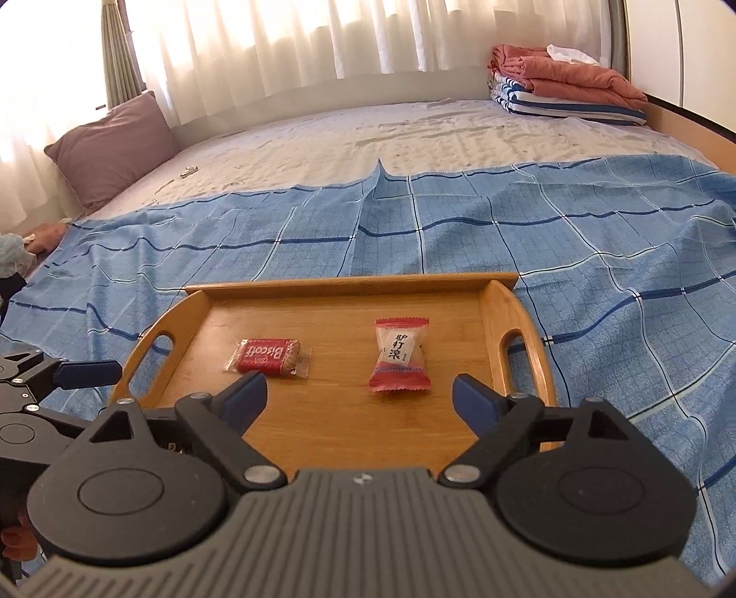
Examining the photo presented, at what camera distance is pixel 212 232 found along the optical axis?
536mm

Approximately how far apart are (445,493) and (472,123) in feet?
3.437

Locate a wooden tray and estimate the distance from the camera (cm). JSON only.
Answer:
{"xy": [350, 282], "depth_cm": 34.2}

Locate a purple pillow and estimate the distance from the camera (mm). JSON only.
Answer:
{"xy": [111, 147], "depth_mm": 1044}

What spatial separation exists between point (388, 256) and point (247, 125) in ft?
4.526

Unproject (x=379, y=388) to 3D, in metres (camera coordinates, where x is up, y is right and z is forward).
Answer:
(-0.070, 0.012, 0.248)

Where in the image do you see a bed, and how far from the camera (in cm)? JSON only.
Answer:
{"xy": [322, 138], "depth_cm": 95.2}

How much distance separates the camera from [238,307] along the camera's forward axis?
1.185 feet

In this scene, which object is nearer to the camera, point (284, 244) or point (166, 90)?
point (284, 244)

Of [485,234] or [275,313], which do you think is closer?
[275,313]

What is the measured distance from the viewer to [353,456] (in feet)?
0.715

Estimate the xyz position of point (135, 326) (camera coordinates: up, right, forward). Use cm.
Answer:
(-4.1, -28.1, 35.6)

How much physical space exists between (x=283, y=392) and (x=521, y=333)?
7.72 inches

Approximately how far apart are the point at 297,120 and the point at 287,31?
419 millimetres

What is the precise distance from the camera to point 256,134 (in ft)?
4.106

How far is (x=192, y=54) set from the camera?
1.154 meters

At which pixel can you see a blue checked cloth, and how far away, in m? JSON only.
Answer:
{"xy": [598, 230], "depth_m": 0.377}

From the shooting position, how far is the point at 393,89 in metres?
1.265

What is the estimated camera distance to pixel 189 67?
120.4 centimetres

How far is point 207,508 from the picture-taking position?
4.3 centimetres
